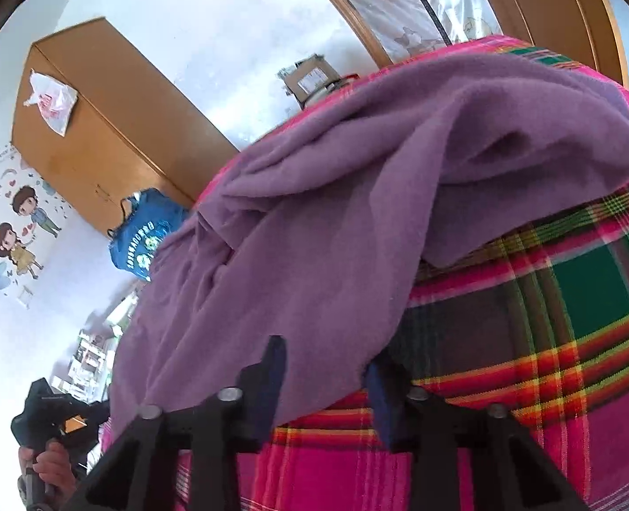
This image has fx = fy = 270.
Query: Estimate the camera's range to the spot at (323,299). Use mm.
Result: 151 millimetres
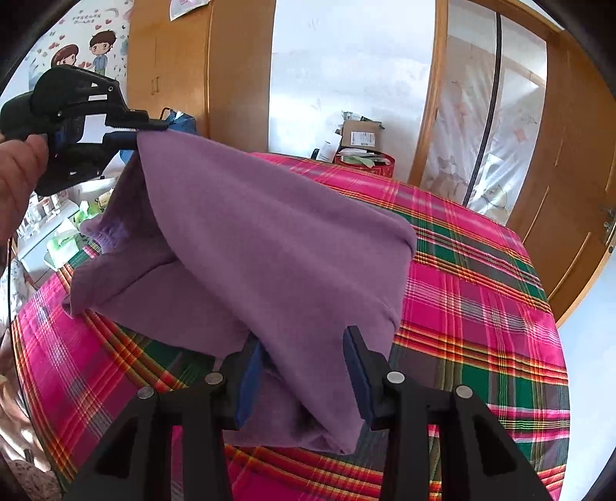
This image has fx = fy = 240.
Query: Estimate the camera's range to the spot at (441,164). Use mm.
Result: 1313 millimetres
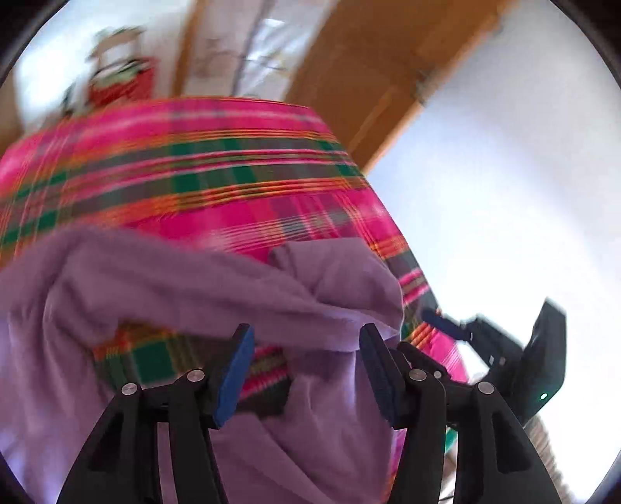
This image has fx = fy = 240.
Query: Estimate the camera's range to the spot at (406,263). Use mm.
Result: 376 millimetres
